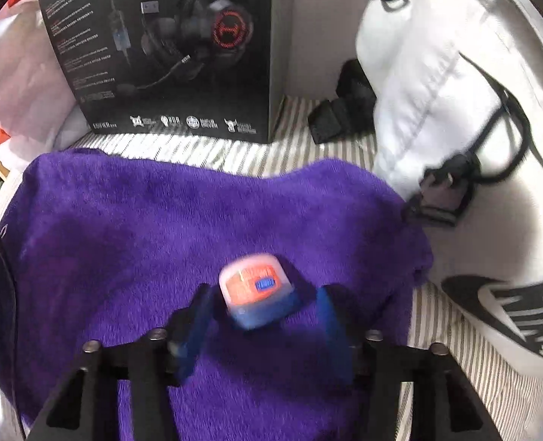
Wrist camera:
Q: Find the depth of the point at <341, 324>. I need it in millimetres. Answer in JSON.
A: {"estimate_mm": 82}
Q: Taking depth into account, what's the distance between the point at <280, 75> and the point at <341, 324>, in millimetres? Answer in JSON.
A: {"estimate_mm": 181}
Q: Tell me the distance between the camera and the point at <384, 178>. I need it in millimetres. Answer in JSON.
A: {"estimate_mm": 114}
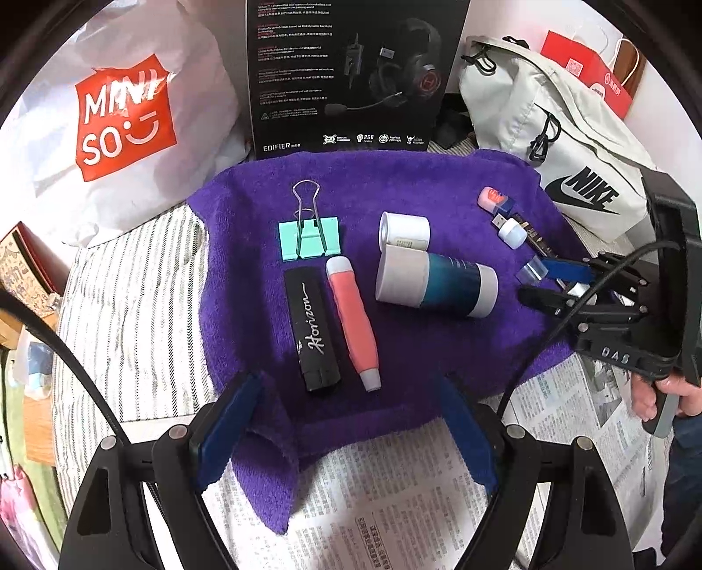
Q: Find the depth of the point at <314, 179>. I need it in millimetres. Answer in JSON.
A: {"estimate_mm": 208}
Q: Taking depth into account, what's the distance between the point at <344, 164> and the point at <314, 179>, in millimetres? Answer in JSON.
A: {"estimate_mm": 30}
Q: Tell me the distance between the camera and the point at <344, 164>. I need it in millimetres. Answer in JSON.
A: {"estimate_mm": 209}
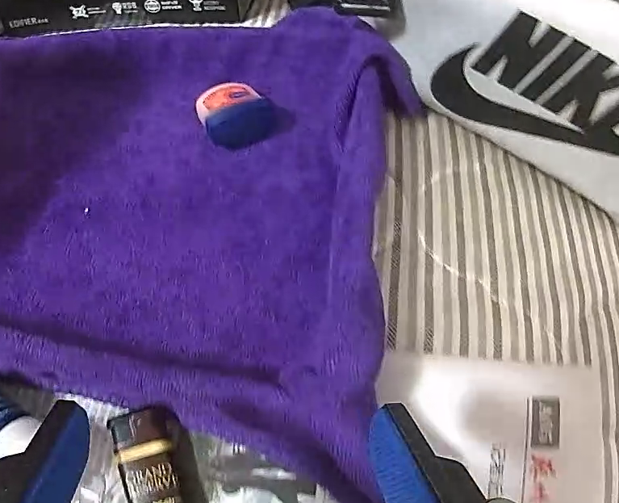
Q: Find the depth of the point at <194, 343>. I need it in millimetres. Answer in JSON.
A: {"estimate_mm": 196}
Q: Taking depth into account, what's the distance between the point at <194, 343> and the point at <119, 98>, in millimetres? Answer in JSON.
A: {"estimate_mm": 173}
Q: Tell me the distance between the camera and the point at <443, 414>. I need it in millimetres. Answer in JSON.
A: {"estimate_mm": 182}
